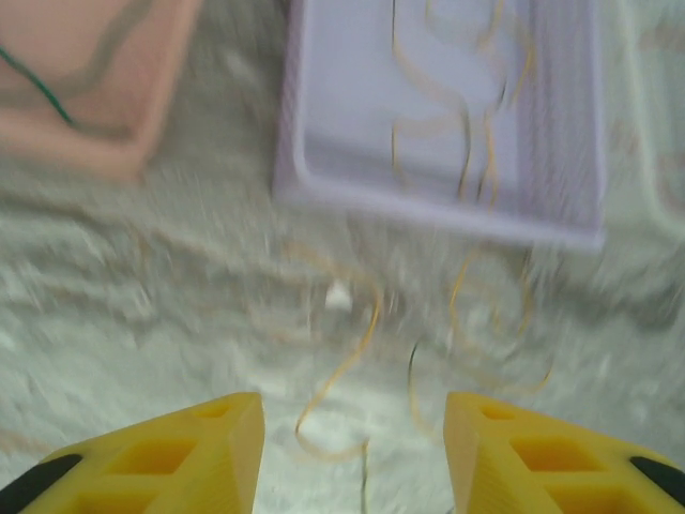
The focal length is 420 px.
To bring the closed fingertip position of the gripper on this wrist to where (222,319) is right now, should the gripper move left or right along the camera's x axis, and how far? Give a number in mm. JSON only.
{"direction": "left", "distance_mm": 83}

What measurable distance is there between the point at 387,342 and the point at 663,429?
359mm

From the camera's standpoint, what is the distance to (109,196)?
254 millimetres

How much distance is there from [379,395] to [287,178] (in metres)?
0.173

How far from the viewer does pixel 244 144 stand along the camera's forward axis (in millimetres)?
295

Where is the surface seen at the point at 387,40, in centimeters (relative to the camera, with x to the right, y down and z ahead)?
(3.4, -18.6, 35.8)

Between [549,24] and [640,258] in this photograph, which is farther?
[640,258]

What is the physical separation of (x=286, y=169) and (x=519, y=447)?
214 mm

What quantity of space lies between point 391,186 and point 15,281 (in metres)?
0.255

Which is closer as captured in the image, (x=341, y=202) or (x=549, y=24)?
(x=341, y=202)

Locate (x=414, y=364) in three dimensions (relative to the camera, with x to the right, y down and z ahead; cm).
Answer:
(5.3, 8.4, 33.0)

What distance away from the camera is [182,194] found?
0.895 feet

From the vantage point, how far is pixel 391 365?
0.321 meters

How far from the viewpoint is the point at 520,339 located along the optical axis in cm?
38.1

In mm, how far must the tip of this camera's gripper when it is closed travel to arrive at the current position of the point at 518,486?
42

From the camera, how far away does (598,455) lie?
0.210 feet

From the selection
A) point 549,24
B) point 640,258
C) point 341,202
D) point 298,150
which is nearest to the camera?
point 298,150

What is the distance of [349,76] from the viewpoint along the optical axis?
1.102ft

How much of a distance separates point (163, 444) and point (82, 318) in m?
0.207

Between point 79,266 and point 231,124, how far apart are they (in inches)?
5.25

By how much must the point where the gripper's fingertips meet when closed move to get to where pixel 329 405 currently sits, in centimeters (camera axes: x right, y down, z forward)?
(-1.4, 6.9, 20.3)

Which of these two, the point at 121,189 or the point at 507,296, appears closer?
the point at 121,189

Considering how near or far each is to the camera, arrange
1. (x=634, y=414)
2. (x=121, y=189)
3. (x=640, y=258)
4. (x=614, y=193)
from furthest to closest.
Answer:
1. (x=640, y=258)
2. (x=634, y=414)
3. (x=614, y=193)
4. (x=121, y=189)

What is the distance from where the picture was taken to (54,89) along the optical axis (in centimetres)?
24.6

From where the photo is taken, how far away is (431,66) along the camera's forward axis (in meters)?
0.375

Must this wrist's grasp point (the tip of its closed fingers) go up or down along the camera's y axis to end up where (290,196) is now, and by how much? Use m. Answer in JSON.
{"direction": "up", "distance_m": 0.076}

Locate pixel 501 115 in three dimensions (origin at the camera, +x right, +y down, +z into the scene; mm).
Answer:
(149, -138, 405)
